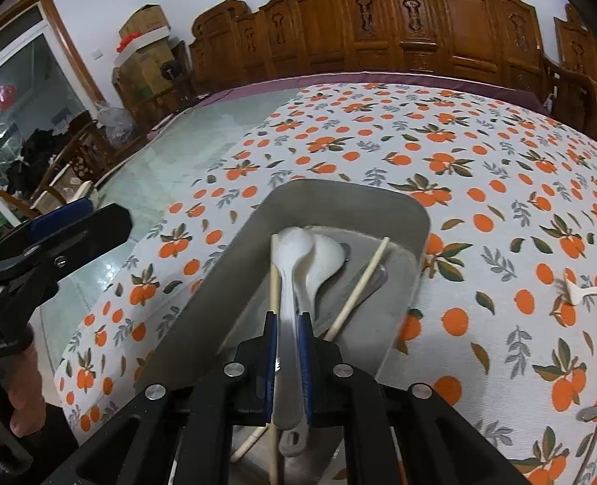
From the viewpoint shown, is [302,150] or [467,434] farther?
[302,150]

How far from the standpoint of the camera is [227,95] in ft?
4.177

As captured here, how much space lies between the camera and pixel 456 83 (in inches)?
26.95

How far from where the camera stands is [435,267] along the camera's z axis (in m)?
0.176

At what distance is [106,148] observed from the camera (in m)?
1.060

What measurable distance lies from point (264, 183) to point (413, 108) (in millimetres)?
291

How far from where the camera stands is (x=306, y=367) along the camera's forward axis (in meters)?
0.082

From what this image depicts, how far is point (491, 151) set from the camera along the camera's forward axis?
24.5 cm

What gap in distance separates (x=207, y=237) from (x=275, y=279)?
12.5cm

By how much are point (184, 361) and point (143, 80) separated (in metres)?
1.941

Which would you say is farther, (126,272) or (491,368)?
(126,272)

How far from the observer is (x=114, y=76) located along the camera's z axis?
4.064 feet

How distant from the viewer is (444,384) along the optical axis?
0.122 metres

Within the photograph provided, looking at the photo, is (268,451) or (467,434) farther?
(268,451)

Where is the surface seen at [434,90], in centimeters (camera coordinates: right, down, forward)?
(28.5, -32.1, 40.5)

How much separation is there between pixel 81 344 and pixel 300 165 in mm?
375

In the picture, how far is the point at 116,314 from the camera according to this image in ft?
0.771

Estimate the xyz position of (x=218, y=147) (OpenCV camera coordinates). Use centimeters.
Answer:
(-15.1, -18.3, 44.7)

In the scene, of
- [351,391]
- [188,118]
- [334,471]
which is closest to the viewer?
[351,391]

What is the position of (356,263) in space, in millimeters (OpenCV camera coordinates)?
(45, 16, 196)

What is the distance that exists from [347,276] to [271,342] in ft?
0.356

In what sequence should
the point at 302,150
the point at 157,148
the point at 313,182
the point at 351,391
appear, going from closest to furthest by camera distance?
the point at 351,391, the point at 313,182, the point at 302,150, the point at 157,148

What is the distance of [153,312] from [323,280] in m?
0.177
